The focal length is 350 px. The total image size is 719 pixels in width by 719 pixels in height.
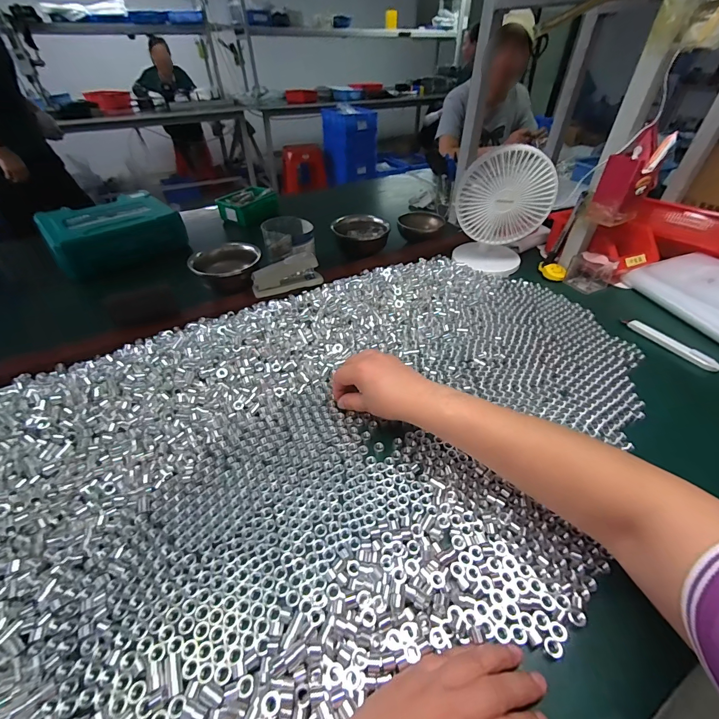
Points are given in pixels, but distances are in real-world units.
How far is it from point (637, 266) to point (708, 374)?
26.8 cm

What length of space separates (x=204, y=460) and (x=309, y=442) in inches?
4.68

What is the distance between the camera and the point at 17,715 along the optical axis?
0.246 meters

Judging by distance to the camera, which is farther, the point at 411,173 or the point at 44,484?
the point at 411,173

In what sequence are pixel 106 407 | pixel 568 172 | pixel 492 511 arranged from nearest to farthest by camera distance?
pixel 492 511
pixel 106 407
pixel 568 172

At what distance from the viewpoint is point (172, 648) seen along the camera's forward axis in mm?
271

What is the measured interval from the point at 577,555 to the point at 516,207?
55.0 cm

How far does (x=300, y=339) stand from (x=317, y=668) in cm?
36.2

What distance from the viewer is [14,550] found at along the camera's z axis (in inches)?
12.57

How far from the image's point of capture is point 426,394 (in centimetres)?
35.2

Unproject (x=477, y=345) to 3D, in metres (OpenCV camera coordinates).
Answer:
(0.179, -0.022, 0.529)

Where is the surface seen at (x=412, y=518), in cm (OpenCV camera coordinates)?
(5.1, 15.3, 33.6)

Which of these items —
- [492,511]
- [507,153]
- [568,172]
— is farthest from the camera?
[568,172]

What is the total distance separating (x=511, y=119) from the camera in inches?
56.66

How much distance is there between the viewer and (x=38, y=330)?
2.341 ft

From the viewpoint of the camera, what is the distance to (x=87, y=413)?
1.287 ft

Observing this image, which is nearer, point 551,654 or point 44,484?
point 551,654

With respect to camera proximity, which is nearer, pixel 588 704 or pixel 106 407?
pixel 588 704

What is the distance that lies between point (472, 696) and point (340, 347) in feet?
1.254

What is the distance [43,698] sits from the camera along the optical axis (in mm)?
252

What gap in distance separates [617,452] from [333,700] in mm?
276

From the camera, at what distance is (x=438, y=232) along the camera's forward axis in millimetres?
787

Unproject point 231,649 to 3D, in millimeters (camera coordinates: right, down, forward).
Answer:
(-99, 223, 269)
